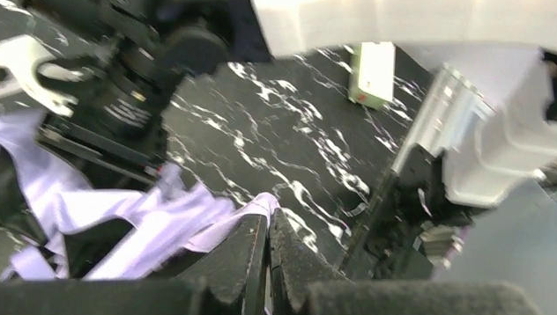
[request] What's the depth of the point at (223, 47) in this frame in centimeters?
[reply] Roughly 22.0 centimeters
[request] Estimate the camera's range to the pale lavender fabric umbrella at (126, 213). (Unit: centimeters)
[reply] Roughly 31.5 centimeters
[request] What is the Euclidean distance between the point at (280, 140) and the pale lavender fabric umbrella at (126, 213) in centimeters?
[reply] Roughly 25.0 centimeters
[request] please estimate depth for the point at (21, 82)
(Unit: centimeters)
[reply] Roughly 27.4 centimeters
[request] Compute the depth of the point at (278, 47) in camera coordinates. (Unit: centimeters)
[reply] Roughly 22.8 centimeters
